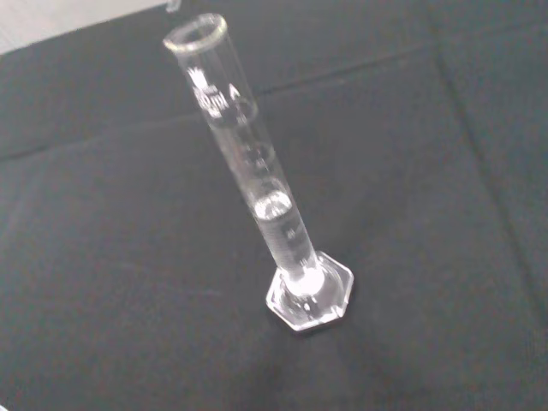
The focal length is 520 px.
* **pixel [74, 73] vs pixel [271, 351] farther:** Pixel [74, 73].
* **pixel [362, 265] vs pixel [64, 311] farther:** Pixel [64, 311].
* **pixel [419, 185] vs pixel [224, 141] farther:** Pixel [419, 185].
